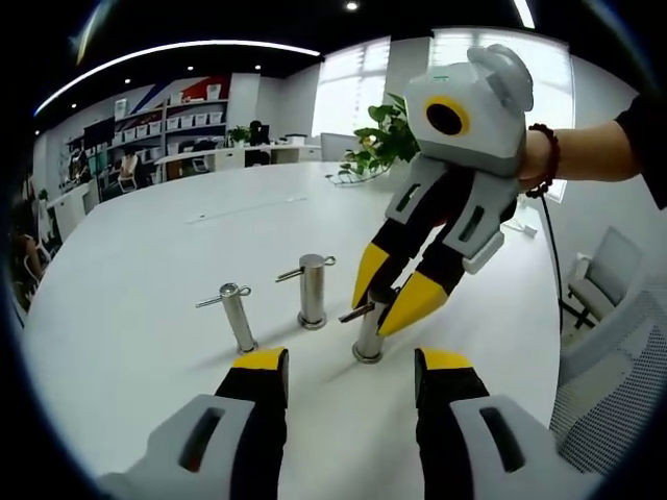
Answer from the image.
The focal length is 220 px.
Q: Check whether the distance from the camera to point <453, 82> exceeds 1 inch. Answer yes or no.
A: Yes
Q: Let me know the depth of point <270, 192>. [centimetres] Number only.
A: 55.1
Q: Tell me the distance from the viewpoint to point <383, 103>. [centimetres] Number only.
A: 268.5
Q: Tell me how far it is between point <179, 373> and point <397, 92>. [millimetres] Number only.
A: 3346
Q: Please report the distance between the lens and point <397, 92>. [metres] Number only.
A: 2.385
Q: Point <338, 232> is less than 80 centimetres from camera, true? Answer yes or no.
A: Yes
